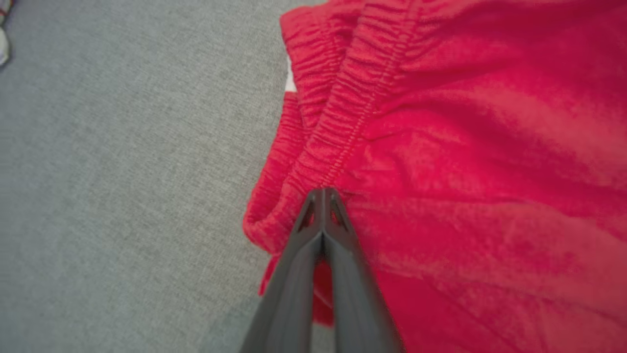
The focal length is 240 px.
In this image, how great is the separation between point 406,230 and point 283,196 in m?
0.053

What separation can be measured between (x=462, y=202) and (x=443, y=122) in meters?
0.035

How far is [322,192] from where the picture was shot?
0.303 feet

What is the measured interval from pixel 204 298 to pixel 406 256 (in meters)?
0.091

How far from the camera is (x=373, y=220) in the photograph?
0.101 metres

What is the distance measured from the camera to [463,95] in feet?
0.325

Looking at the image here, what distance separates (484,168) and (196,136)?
0.134m

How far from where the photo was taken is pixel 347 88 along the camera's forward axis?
9.7 cm

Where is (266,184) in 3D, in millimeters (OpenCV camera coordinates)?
(-20, 4, 106)

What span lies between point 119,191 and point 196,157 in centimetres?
4.5

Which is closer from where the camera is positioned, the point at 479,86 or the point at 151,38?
the point at 479,86

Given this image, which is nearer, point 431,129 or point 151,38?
point 431,129

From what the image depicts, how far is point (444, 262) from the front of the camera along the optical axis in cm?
9.5

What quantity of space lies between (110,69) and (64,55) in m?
0.042

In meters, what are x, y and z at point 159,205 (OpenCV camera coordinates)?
(-0.076, 0.014, 0.118)

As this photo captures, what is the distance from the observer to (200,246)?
112 mm

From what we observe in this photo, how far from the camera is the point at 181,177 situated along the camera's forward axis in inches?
4.68

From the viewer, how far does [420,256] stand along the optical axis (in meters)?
0.097

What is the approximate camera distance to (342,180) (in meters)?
0.104

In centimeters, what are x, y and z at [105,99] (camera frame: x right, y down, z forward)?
(-11.8, -4.4, 13.3)

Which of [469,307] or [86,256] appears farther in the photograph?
[86,256]
